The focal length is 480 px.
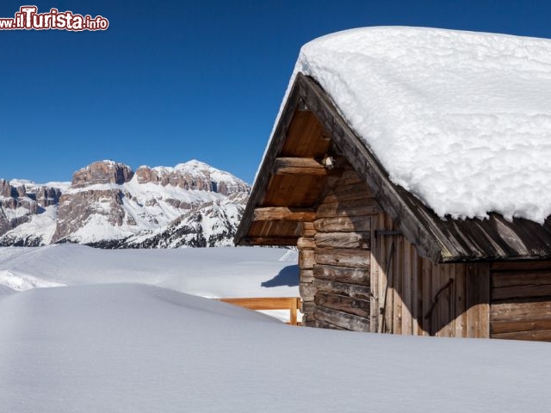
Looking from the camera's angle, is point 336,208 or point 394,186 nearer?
point 394,186

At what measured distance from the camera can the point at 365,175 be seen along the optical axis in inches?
184

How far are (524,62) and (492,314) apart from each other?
12.8 feet

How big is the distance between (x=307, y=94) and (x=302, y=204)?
97.6 inches

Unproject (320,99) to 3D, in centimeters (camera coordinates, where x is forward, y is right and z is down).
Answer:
(548, 52, -124)

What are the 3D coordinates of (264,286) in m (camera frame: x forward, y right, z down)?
(13.88, -0.31, 2.32)

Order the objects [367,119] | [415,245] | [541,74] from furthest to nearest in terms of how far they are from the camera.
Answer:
[541,74] > [367,119] > [415,245]

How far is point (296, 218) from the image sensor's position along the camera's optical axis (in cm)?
790

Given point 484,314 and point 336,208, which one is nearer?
point 484,314

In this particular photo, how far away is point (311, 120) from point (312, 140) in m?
0.46

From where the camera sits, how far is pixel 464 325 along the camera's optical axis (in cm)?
438

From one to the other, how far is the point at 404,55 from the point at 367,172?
2.25 meters

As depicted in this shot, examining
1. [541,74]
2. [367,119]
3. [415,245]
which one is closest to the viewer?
[415,245]

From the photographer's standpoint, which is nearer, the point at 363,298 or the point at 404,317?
the point at 404,317

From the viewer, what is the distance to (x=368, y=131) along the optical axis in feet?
15.6

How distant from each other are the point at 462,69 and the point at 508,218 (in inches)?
109

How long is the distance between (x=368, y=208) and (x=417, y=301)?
158 cm

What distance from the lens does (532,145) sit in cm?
441

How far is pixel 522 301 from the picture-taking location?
4472 mm

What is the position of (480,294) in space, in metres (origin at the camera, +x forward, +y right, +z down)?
(4.33, 1.89, 0.81)

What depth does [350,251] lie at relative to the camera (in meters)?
6.71

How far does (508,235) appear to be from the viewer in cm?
368

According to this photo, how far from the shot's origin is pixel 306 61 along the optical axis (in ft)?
19.7
